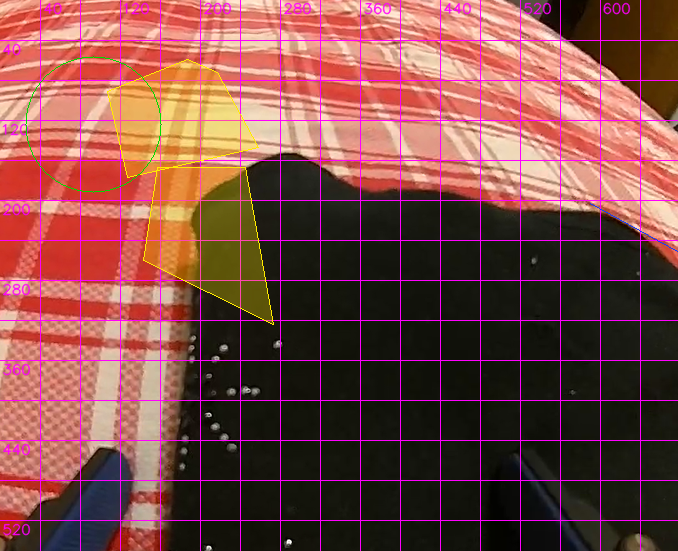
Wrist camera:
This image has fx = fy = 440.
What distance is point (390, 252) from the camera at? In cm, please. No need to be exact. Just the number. 12
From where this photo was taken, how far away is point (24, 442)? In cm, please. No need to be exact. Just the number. 9
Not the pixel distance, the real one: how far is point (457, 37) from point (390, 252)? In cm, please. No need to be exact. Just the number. 48
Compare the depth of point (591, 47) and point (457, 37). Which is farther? point (591, 47)
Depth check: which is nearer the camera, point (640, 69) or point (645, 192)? point (645, 192)
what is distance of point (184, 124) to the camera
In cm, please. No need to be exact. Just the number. 21
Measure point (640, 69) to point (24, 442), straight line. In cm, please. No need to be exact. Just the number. 295
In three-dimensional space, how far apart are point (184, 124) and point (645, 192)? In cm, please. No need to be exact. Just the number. 36
